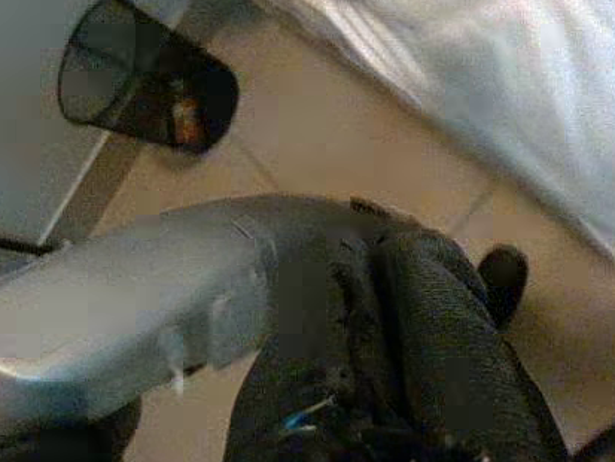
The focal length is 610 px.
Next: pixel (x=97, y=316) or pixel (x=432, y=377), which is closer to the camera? pixel (x=432, y=377)
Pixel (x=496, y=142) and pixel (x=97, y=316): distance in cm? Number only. 19.3
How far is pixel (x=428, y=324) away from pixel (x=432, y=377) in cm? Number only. 0.7
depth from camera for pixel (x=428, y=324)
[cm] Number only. 6.7
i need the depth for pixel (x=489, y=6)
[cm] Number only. 22.2
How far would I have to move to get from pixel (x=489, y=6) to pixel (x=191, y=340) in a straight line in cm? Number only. 19.8
